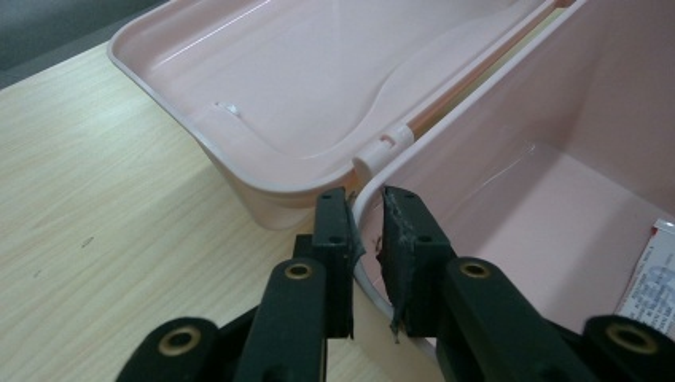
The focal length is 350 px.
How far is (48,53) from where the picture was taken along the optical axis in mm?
1288

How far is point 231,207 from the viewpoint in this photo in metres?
0.243

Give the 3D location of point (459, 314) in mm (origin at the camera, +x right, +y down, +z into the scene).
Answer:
(22, 22, 62)

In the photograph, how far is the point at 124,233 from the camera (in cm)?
23.6

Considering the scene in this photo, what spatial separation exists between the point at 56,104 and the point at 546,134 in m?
0.401

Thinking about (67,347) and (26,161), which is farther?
(26,161)

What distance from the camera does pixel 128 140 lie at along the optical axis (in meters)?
0.277

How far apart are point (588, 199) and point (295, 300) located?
24.2 cm

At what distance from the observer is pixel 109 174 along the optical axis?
0.261 m

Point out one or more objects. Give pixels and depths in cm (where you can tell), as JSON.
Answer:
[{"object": "printed packet", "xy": [653, 271], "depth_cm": 20.4}, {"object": "hinge", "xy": [382, 147]}]

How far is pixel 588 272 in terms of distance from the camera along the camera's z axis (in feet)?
0.675

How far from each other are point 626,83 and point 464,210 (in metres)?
0.116

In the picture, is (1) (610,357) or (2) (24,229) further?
(2) (24,229)

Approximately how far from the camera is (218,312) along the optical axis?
207 millimetres

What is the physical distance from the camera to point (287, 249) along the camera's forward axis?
0.740ft

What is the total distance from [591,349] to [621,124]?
0.220m

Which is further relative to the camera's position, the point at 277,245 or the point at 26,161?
the point at 26,161

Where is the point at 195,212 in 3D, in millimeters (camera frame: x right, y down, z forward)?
(-100, 15, 242)
